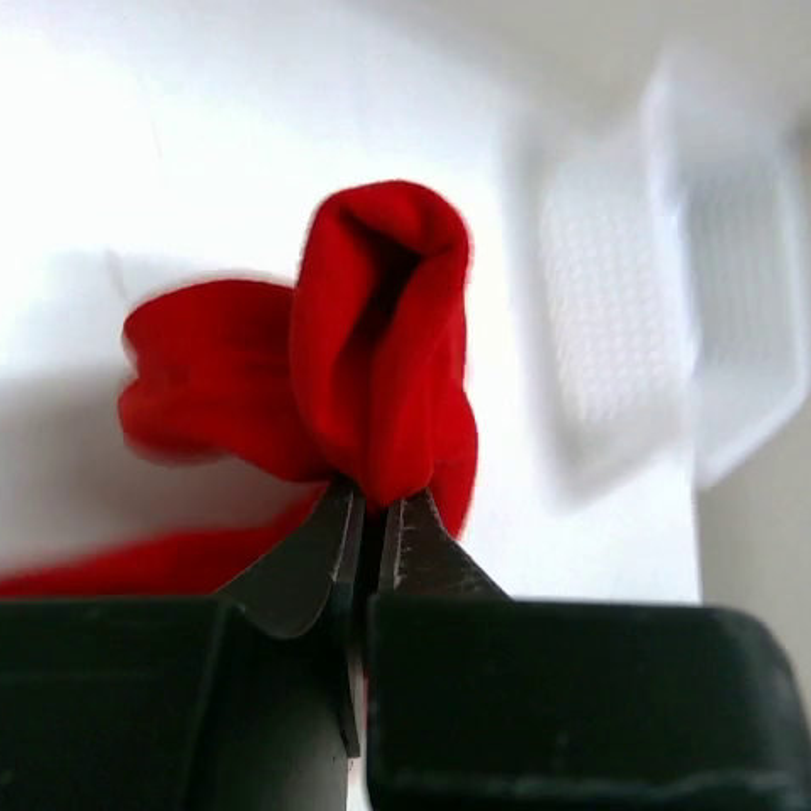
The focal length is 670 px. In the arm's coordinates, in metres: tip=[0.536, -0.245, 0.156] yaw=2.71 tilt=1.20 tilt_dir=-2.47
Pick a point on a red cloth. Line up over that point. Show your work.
Red cloth: at (332, 372)
Going straight down, the gripper lands at: (92, 482)
Offset right in the picture ~ -0.025 m, ignoring height (the point only appears right of the landing spot because of the viewpoint)
Offset up in the picture ~ 0.021 m
Picture right, in the arm's axes = (cos(yaw), sin(yaw)) = (cos(2.71), sin(2.71)) = (-0.908, 0.418)
Picture up, in the arm's axes = (-sin(yaw), cos(yaw)) = (-0.418, -0.908)
Move = offset right * picture right + offset up * picture up = -0.025 * (-0.908, 0.418) + 0.021 * (-0.418, -0.908) = (0.014, -0.030) m
New position = tip + move = (0.536, -0.245) + (0.014, -0.030) = (0.550, -0.275) m
Length of the move = sqrt(0.014**2 + (-0.030)**2) = 0.033 m
Lined up to begin with (within 0.02 m)? 0.033 >= 0.02, so no
